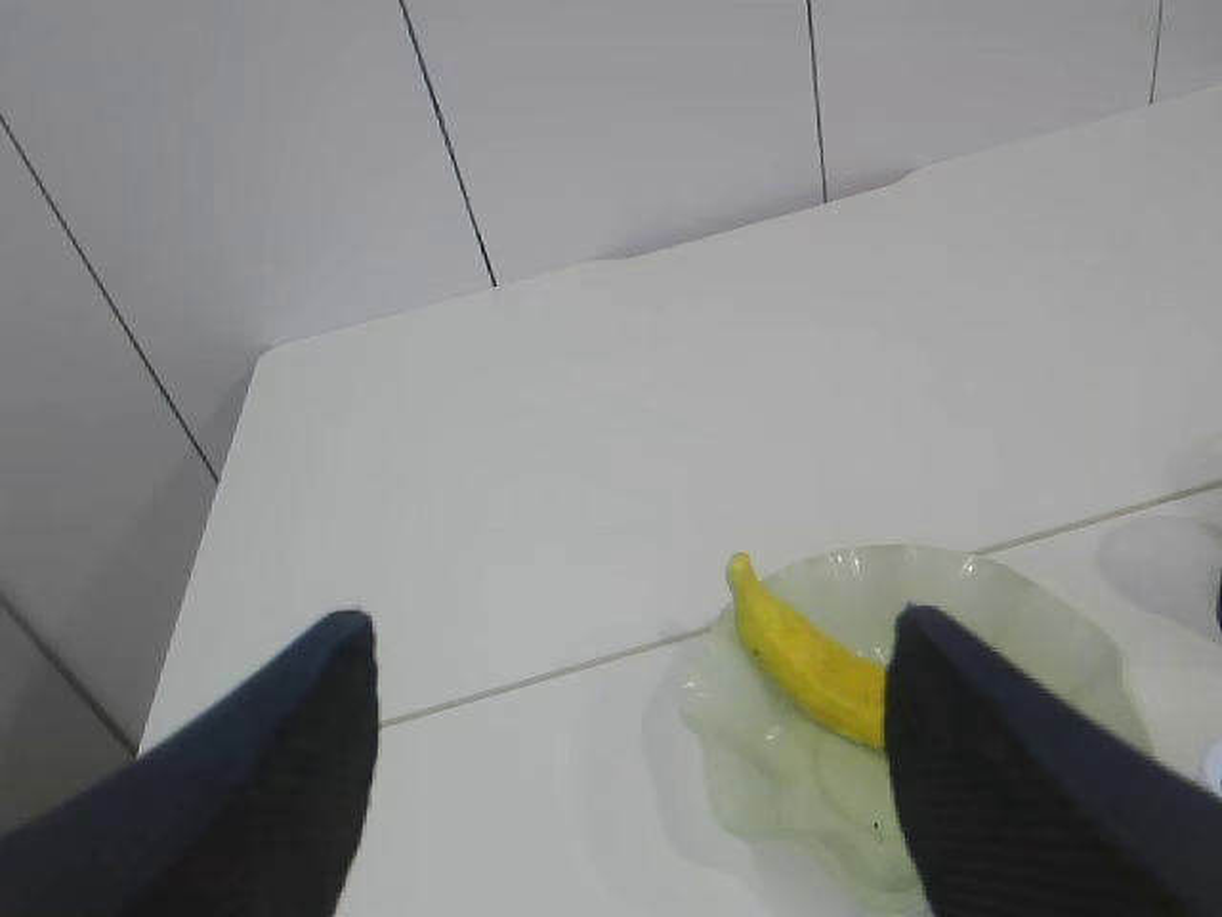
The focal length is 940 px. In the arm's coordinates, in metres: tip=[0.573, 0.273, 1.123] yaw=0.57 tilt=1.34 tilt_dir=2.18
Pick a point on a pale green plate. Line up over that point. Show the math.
Pale green plate: at (787, 782)
Spot straight below the gripper: below the picture
Error right in the picture ≈ 0.029 m
Error up in the picture ≈ 0.226 m
Picture right, in the arm's axes = (cos(yaw), sin(yaw)) = (cos(0.57), sin(0.57)) = (0.842, 0.540)
Picture up, in the arm's axes = (-sin(yaw), cos(yaw)) = (-0.540, 0.842)
Move = error right × picture right + error up × picture up = 0.029 × (0.842, 0.540) + 0.226 × (-0.540, 0.842) = (-0.098, 0.206) m
New position = tip + move = (0.573, 0.273) + (-0.098, 0.206) = (0.475, 0.479) m
Length of the move = √((-0.098)² + 0.206²) = 0.228 m
Already lined up (within 0.02 m)? 0.228 ≥ 0.02, so no
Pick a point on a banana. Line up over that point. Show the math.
Banana: at (837, 686)
Spot straight below the gripper: below the picture
Error right in the picture ≈ 0.062 m
Error up in the picture ≈ 0.260 m
Picture right, in the arm's axes = (cos(yaw), sin(yaw)) = (cos(0.57), sin(0.57)) = (0.842, 0.540)
Picture up, in the arm's axes = (-sin(yaw), cos(yaw)) = (-0.540, 0.842)
Move = error right × picture right + error up × picture up = 0.062 × (0.842, 0.540) + 0.260 × (-0.540, 0.842) = (-0.088, 0.252) m
New position = tip + move = (0.573, 0.273) + (-0.088, 0.252) = (0.485, 0.525) m
Length of the move = √((-0.088)² + 0.252²) = 0.267 m
Already lined up (within 0.02 m)? 0.267 ≥ 0.02, so no
